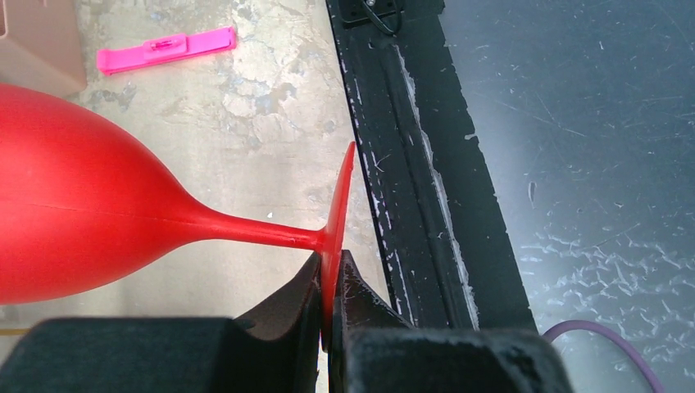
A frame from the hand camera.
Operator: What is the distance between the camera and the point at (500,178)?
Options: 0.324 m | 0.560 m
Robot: 0.324 m
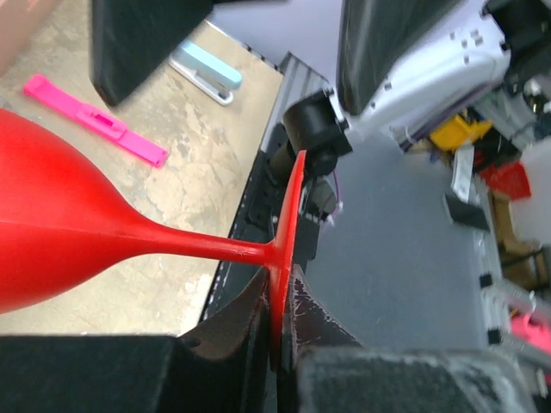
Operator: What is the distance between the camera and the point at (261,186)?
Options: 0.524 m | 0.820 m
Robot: 0.524 m
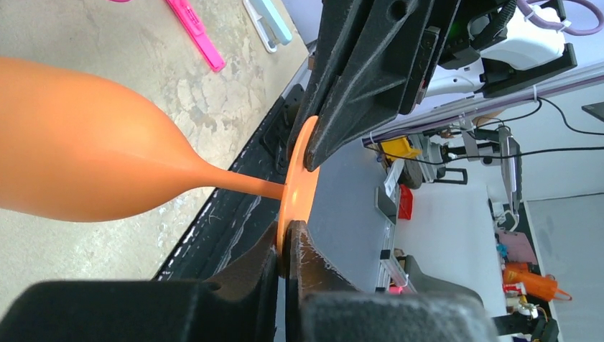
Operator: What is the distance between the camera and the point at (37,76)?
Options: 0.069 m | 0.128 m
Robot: 0.128 m
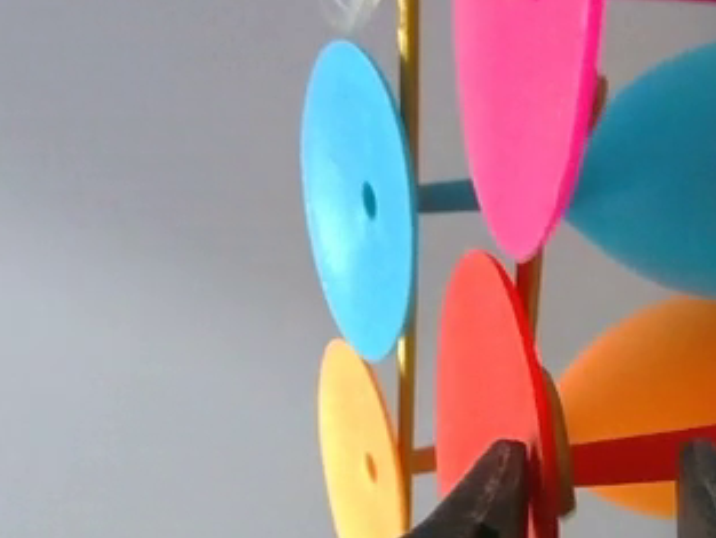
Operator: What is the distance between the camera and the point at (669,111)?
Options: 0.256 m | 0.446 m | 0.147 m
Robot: 0.256 m
